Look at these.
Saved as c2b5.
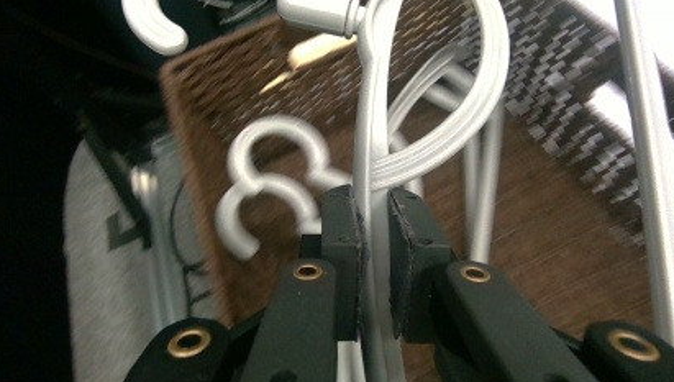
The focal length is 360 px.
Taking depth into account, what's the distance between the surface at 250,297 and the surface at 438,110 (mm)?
232mm
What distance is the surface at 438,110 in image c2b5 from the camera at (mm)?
326mm
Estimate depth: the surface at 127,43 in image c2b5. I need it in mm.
1016mm
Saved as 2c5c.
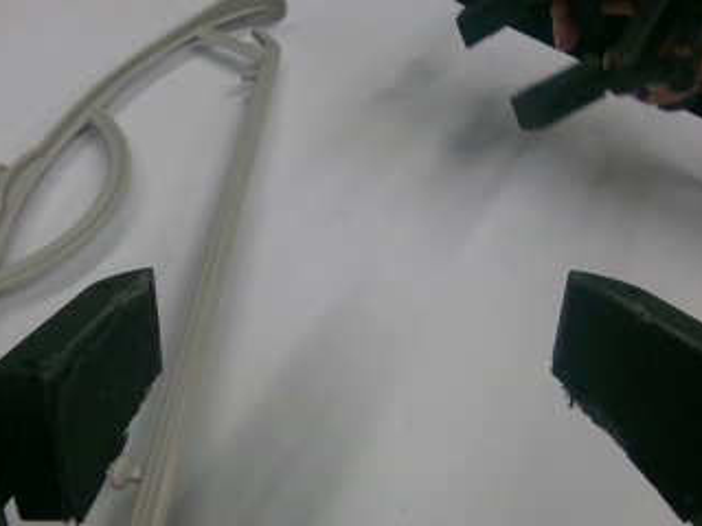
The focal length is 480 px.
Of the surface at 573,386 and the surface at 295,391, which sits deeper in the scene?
the surface at 295,391
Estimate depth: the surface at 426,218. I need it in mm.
270mm
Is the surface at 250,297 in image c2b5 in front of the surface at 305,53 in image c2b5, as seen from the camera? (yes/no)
yes
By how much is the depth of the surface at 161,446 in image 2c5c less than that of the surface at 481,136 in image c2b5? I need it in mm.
158mm
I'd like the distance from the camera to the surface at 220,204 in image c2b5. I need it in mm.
227mm
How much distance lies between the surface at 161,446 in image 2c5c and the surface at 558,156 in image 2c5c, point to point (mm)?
310mm
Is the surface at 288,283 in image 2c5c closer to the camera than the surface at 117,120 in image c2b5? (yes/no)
yes
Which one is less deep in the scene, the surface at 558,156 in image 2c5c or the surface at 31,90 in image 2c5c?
the surface at 31,90 in image 2c5c
